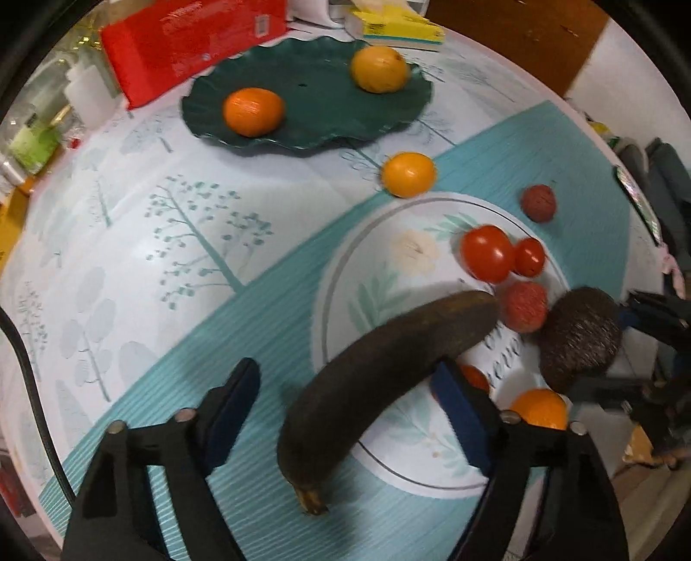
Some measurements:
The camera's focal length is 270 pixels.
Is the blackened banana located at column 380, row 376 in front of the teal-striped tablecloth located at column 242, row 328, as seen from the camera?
Yes
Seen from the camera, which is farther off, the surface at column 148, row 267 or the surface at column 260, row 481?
The surface at column 148, row 267
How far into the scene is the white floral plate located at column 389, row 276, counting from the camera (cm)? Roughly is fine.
About 15cm
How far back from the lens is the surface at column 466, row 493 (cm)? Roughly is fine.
About 11cm
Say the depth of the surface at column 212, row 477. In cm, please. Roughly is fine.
About 11cm
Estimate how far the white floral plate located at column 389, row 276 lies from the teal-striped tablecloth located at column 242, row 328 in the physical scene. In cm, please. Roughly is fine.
About 9cm
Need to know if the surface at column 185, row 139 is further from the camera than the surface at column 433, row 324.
Yes
